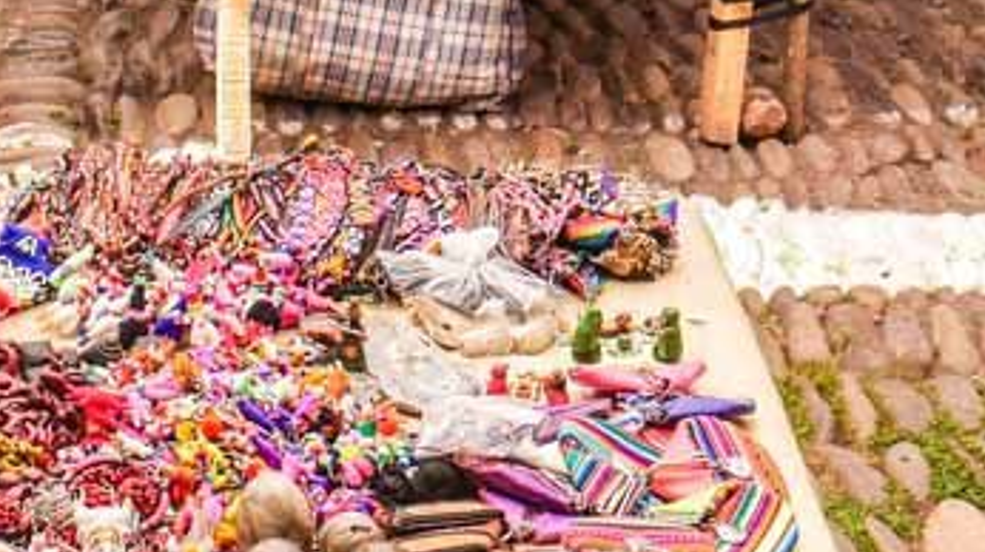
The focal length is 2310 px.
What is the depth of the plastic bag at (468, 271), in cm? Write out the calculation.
Endpoints: (388, 285), (552, 285)
Physical span ≈ 26.0 cm
Apparent span = 552 - 388 = 164 px
Distance = focal length · physical span / apparent span = 2310 · 26.0 / 164 = 366.2 cm
